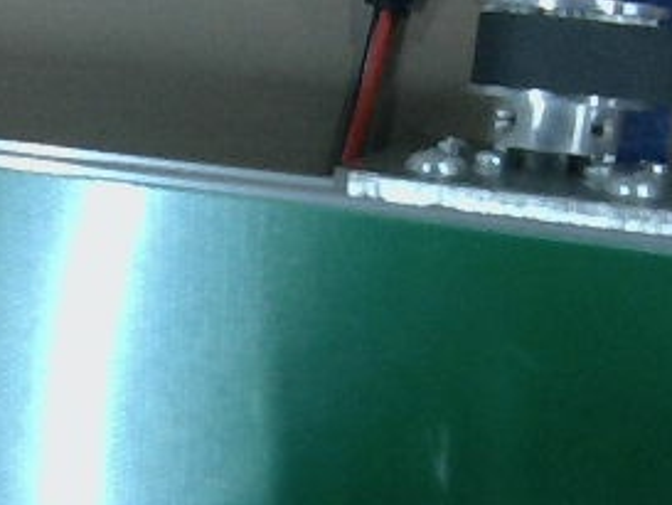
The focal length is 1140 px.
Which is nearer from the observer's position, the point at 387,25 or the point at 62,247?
the point at 62,247

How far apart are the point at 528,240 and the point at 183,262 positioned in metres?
0.044

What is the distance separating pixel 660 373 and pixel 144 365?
6.7 cm

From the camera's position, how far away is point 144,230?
0.149 m

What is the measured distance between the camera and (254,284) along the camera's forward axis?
5.78 inches

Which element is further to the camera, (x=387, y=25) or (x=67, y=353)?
(x=387, y=25)

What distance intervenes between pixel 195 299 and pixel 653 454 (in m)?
0.061

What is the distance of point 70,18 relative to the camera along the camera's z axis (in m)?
0.219

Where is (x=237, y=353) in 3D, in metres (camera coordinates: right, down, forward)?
(-0.013, 0.013, 0.149)

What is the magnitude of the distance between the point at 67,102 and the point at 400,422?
4.31 inches

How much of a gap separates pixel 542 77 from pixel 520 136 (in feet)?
0.034

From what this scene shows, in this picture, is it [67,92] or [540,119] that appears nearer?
[540,119]

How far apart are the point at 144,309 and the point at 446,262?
0.134 feet

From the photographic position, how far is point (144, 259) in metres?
0.150

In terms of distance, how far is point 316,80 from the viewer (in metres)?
0.211

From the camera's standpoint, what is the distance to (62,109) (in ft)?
0.729

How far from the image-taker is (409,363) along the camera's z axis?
144mm

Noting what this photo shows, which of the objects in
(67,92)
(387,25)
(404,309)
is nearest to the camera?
(404,309)

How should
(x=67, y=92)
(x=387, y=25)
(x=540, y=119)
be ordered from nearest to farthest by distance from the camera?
(x=540, y=119) → (x=387, y=25) → (x=67, y=92)

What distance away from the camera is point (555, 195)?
140 millimetres

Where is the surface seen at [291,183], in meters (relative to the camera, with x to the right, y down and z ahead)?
(-0.006, -0.009, 0.154)

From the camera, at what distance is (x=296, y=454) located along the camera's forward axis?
0.149m

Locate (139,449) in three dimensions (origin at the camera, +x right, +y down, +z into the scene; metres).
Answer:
(-0.027, 0.027, 0.154)
